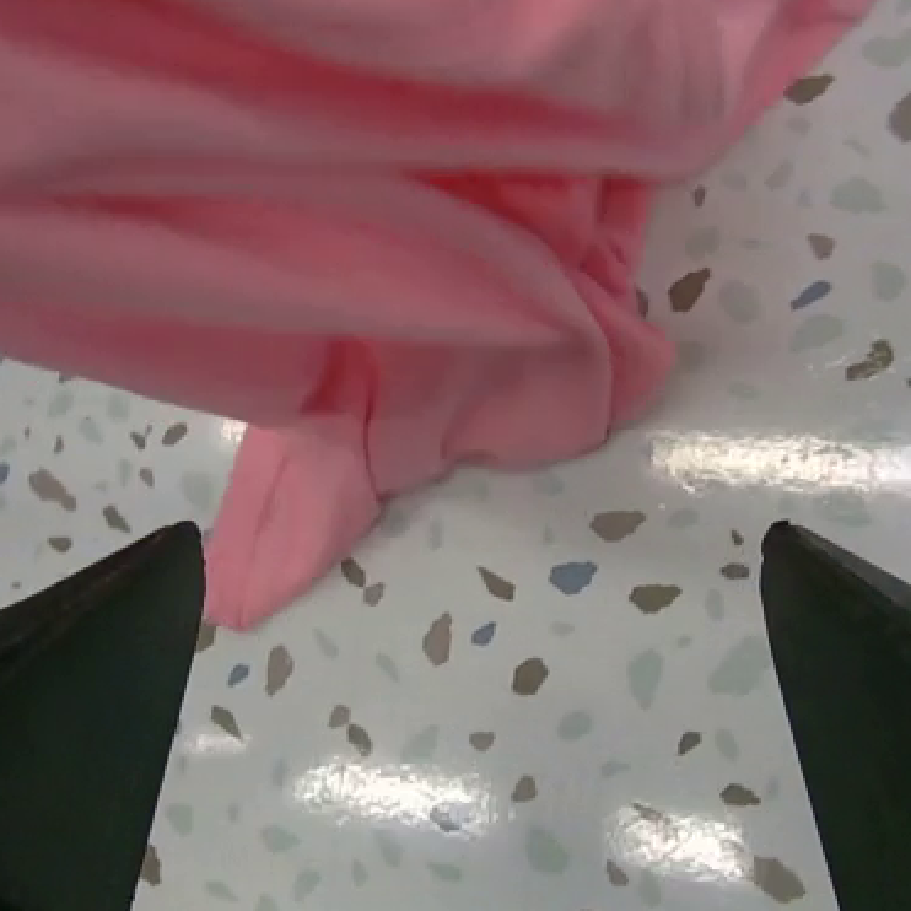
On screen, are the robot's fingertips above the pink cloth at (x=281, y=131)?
No.
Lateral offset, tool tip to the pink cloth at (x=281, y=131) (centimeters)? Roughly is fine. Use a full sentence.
The horizontal offset in the image from the tool tip to the pink cloth at (x=281, y=131) is 4 centimeters to the left.
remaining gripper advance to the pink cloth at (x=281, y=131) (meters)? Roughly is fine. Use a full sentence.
Ignoring sideways offset, the pink cloth at (x=281, y=131) is ahead of the fingertips along the gripper's axis by 0.09 meters.
